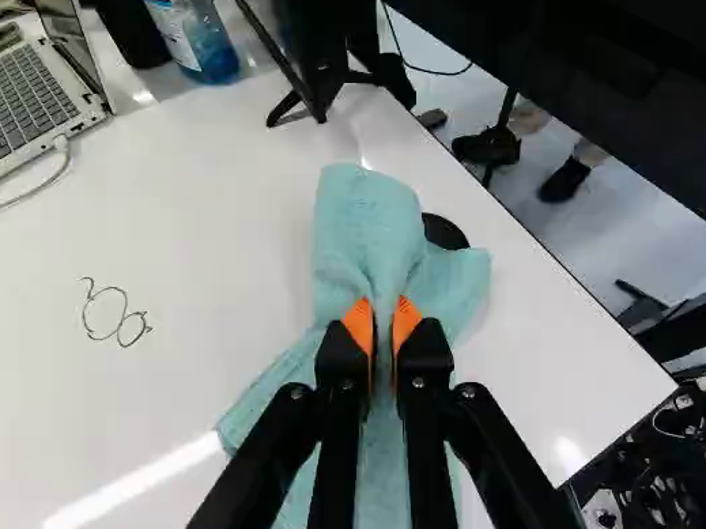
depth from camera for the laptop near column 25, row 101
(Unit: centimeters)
Around 44.5 centimeters.
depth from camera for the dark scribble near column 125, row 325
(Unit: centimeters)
Around 28.4 centimeters.
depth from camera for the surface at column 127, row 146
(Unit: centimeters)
Around 39.7 centimeters.
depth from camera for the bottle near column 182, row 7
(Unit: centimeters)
Around 36.6 centimeters.
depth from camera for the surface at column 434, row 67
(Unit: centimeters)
Around 166.0 centimeters.
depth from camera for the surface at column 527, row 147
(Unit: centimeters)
Around 134.1 centimeters.
